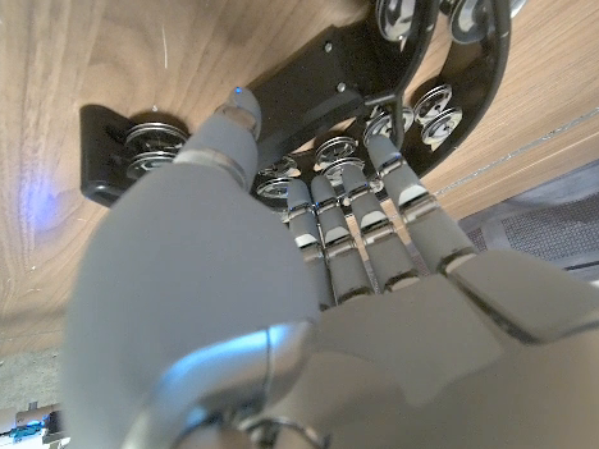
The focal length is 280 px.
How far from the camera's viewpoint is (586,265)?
466mm

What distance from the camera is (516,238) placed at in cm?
54.4

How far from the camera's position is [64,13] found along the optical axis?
0.122 metres

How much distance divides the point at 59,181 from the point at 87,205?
37mm

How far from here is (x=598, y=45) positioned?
21.0 cm

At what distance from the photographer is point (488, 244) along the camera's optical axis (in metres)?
0.574

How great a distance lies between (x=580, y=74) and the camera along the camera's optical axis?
0.790 ft

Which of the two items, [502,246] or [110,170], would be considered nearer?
[110,170]

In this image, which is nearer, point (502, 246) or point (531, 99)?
point (531, 99)

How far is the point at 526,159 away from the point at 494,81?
0.347m

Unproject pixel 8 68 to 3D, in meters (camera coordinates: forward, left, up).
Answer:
(0.136, 0.128, 0.063)

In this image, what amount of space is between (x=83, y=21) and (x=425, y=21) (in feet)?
0.452

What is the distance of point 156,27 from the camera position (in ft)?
0.437

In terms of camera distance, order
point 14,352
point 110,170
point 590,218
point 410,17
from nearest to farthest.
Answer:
point 410,17, point 110,170, point 590,218, point 14,352

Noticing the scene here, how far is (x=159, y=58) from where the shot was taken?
14.6cm

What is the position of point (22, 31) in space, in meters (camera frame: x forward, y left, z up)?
(0.125, 0.112, 0.072)

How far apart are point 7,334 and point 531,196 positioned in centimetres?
103.3

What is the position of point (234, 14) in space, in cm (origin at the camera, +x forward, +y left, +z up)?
(13.5, 2.9, 8.8)

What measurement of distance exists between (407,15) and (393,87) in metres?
0.026

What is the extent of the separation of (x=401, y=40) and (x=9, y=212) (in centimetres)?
29.0

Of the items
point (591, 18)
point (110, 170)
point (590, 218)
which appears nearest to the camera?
point (110, 170)

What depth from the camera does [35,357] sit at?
744mm

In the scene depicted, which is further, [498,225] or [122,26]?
[498,225]
